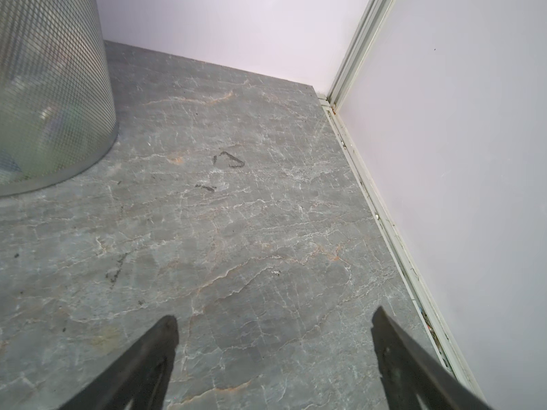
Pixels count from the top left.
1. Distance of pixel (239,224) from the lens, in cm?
30.3 centimeters
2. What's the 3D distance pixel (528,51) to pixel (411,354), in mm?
380 millimeters
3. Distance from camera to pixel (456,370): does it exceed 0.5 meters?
no
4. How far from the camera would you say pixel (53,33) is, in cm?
19.3 centimeters
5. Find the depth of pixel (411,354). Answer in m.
0.069 meters
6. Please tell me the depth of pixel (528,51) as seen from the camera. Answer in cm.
25.9 centimeters
